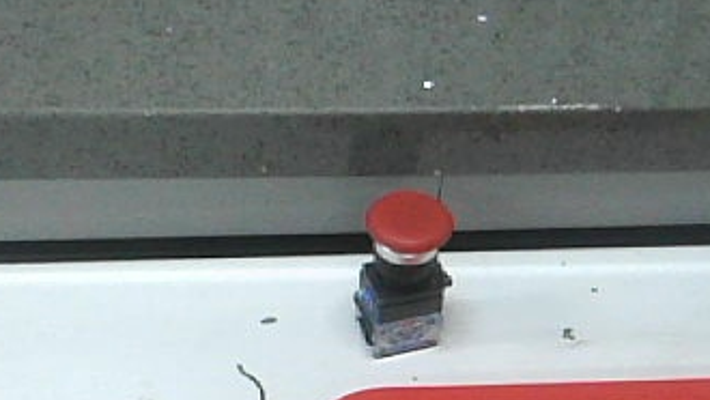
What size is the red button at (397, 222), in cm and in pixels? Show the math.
Real span ~ 3.7 cm
Edges: (366, 222), (452, 222)
Span in the image = 452 - 366 = 86 px
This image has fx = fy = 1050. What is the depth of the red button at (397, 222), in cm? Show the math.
Depth = focal length * real span / span in the image = 1050 * 3.7 / 86 = 45.2 cm
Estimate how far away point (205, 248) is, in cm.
55.3
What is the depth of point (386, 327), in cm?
48.4
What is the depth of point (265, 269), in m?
0.541
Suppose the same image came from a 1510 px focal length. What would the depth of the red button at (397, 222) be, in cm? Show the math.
Depth = focal length * real span / span in the image = 1510 * 3.7 / 86 = 65.0 cm
